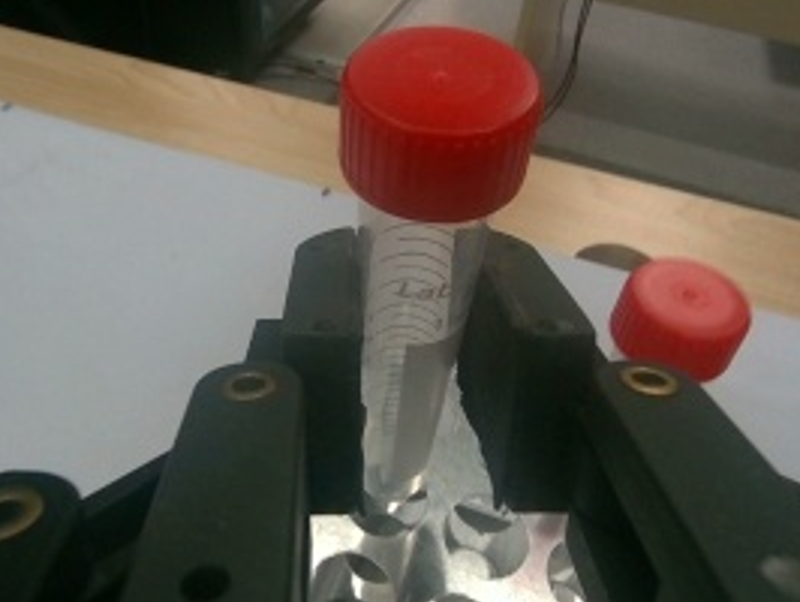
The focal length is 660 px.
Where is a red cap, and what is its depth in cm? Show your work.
Pixel: (440, 88)
Edges: (341, 124), (536, 124)
Apparent span = 536 - 341 = 195 px
Real span ~ 1.7 cm
Distance = focal length * real span / apparent span = 660 * 1.7 / 195 = 5.8 cm
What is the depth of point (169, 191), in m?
0.331
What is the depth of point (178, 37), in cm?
143.1
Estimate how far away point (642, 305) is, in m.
0.111
